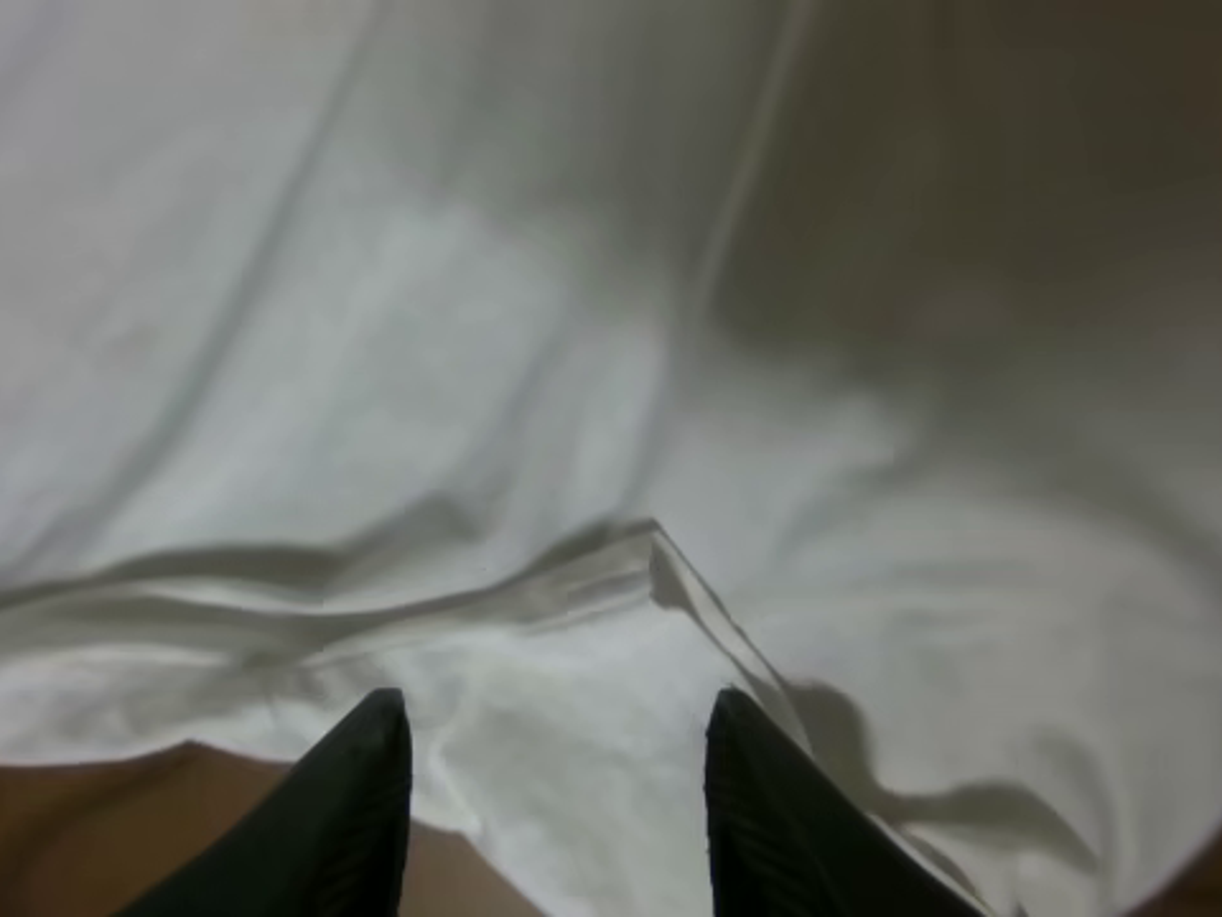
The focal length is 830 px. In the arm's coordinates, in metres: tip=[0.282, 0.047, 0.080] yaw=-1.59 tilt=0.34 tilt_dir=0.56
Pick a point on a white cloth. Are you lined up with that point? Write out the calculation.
White cloth: pixel (400, 289)
Spot straight below the gripper: (640, 557)
Error right in the image ≈ -0.054 m
Error up in the image ≈ 0.058 m
Image right, in the arm's axes = (cos(yaw), sin(yaw)) = (cos(-1.59), sin(-1.59)) = (-0.019, -1.000)
Image up, in the arm's axes = (-sin(yaw), cos(yaw)) = (1.000, -0.019)
Move = error right × image right + error up × image up = -0.054 × (-0.019, -1.000) + 0.058 × (1.000, -0.019) = (0.059, 0.053) m
Goal = tip + move = (0.282, 0.047) + (0.059, 0.053) = (0.341, 0.100) m
Length of the move = √(0.059² + 0.053²) = 0.079 m
Lined up (within 0.02 m)? 0.079 ≥ 0.02, so no
